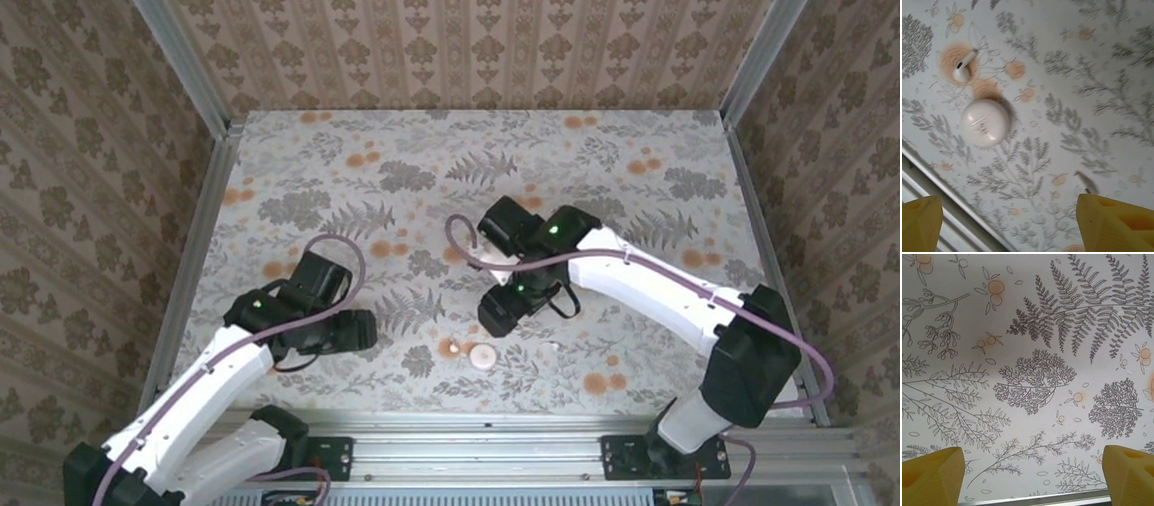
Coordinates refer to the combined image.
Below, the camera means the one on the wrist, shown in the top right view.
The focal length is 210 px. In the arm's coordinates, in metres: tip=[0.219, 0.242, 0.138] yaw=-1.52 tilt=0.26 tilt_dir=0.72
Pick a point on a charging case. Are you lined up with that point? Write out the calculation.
Charging case: pixel (986, 122)
Going straight down, the gripper lands at: (1027, 132)
Gap right in the picture: about -0.038 m
Gap up in the picture: about 0.013 m
Picture right, in the arm's axes = (cos(yaw), sin(yaw)) = (cos(-1.52), sin(-1.52)) = (0.051, -0.999)
Picture up, in the arm's axes = (-sin(yaw), cos(yaw)) = (0.999, 0.051)
Move = gap right * picture right + gap up * picture up = -0.038 * (0.051, -0.999) + 0.013 * (0.999, 0.051) = (0.011, 0.039) m
Goal = tip + move = (0.219, 0.242) + (0.011, 0.039) = (0.230, 0.281) m
Distance to move = sqrt(0.011^2 + 0.039^2) = 0.041 m
Lined up (within 0.02 m)? 0.041 >= 0.02, so no
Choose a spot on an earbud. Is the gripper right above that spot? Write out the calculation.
Earbud: pixel (963, 66)
Going straight down, the gripper lands at: (1027, 132)
Gap right in the picture: about -0.061 m
Gap up in the picture: about 0.066 m
Picture right, in the arm's axes = (cos(yaw), sin(yaw)) = (cos(-1.52), sin(-1.52)) = (0.051, -0.999)
Picture up, in the arm's axes = (-sin(yaw), cos(yaw)) = (0.999, 0.051)
Move = gap right * picture right + gap up * picture up = -0.061 * (0.051, -0.999) + 0.066 * (0.999, 0.051) = (0.063, 0.064) m
Goal = tip + move = (0.219, 0.242) + (0.063, 0.064) = (0.282, 0.306) m
Distance to move = sqrt(0.063^2 + 0.064^2) = 0.090 m
Lined up (within 0.02 m)? 0.090 >= 0.02, so no
